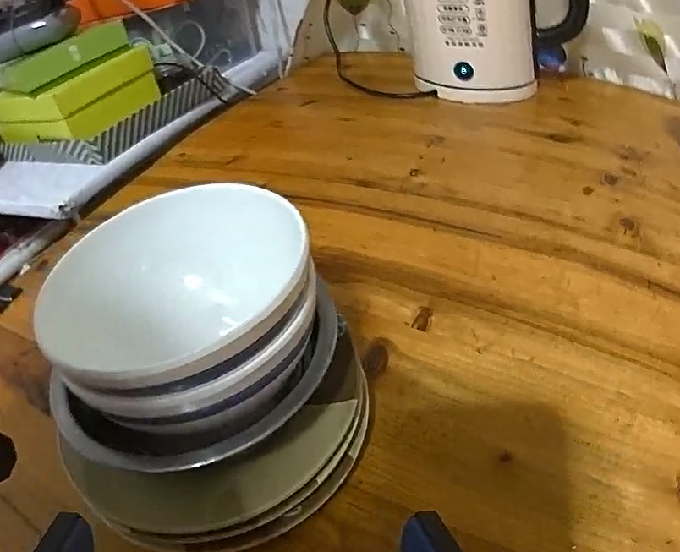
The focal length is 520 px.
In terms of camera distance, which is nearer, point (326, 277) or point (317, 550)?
point (317, 550)

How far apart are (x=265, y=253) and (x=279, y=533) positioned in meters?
0.115

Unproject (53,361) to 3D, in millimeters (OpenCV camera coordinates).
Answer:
(-99, 27, 159)

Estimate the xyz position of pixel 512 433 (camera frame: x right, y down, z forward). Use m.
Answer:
(0.083, 0.070, 0.229)

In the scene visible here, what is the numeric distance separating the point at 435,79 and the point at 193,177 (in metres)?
0.282

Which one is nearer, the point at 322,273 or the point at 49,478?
the point at 49,478

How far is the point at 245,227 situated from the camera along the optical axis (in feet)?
0.724

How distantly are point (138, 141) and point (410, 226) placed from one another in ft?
1.285

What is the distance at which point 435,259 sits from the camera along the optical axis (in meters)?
0.333

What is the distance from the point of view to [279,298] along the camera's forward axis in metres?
0.166

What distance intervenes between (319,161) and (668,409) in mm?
343

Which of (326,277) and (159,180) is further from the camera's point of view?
(159,180)

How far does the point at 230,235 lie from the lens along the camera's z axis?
0.225 metres

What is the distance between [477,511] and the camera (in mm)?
201

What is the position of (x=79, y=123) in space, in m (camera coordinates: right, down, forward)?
(-0.303, -0.199, 0.559)

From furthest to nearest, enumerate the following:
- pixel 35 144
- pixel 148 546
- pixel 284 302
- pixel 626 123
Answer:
pixel 35 144
pixel 626 123
pixel 148 546
pixel 284 302

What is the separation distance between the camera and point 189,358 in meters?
0.153

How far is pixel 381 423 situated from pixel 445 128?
33.5 centimetres

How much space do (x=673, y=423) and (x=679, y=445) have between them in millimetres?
13

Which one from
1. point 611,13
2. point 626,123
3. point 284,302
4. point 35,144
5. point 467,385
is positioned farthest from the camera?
point 35,144

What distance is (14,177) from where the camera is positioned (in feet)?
2.027

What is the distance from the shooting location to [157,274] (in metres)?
0.226

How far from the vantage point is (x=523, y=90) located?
1.744 ft
